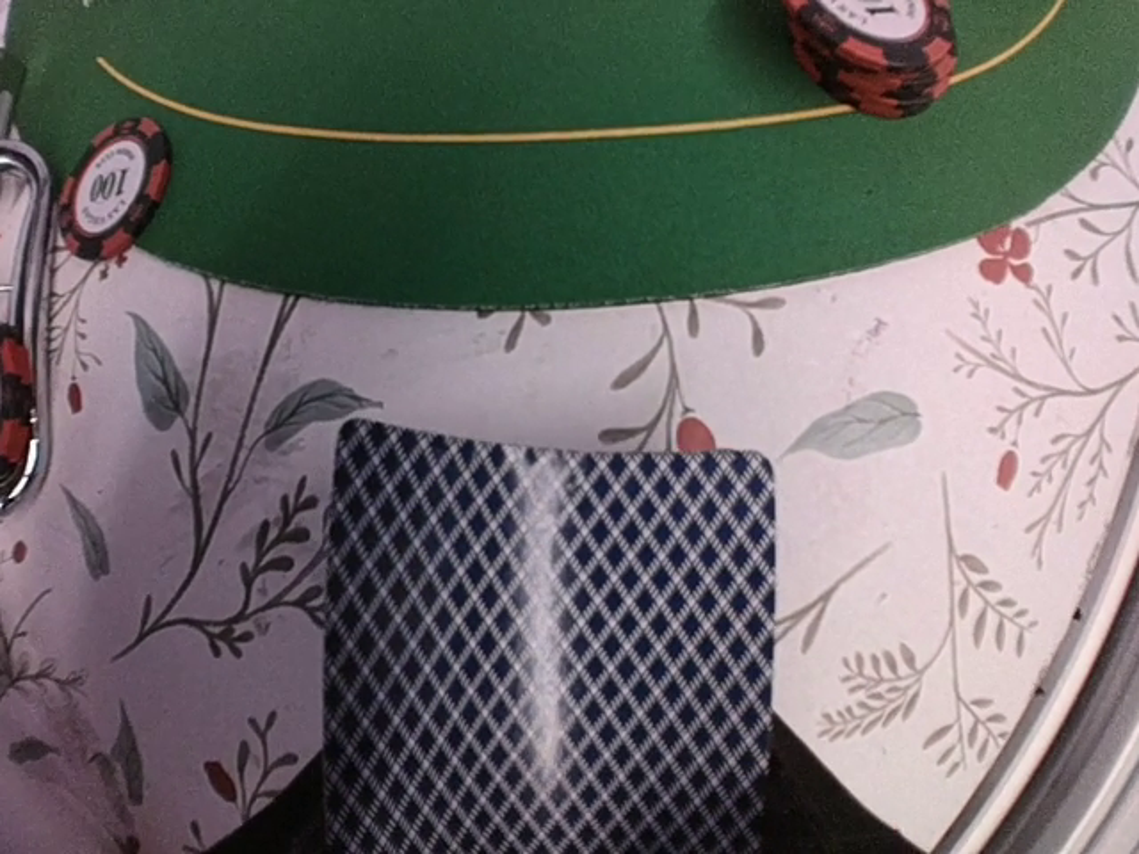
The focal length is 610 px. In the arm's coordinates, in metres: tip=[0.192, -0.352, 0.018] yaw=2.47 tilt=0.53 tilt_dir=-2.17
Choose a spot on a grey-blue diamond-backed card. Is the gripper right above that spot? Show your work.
Grey-blue diamond-backed card: pixel (547, 641)
Spot straight below the gripper: (566, 725)
Error right in the image ≈ -0.001 m
Error up in the image ≈ 0.024 m
Image right, in the arm's axes = (cos(yaw), sin(yaw)) = (cos(2.47), sin(2.47)) = (-0.783, 0.622)
Image up, in the arm's axes = (-sin(yaw), cos(yaw)) = (-0.622, -0.783)
Move = error right × image right + error up × image up = -0.001 × (-0.783, 0.622) + 0.024 × (-0.622, -0.783) = (-0.014, -0.019) m
New position = tip + move = (0.192, -0.352) + (-0.014, -0.019) = (0.178, -0.371) m
Distance to move = √((-0.014)² + (-0.019)²) = 0.024 m
Lined up (within 0.02 m)? 0.024 ≥ 0.02, so no
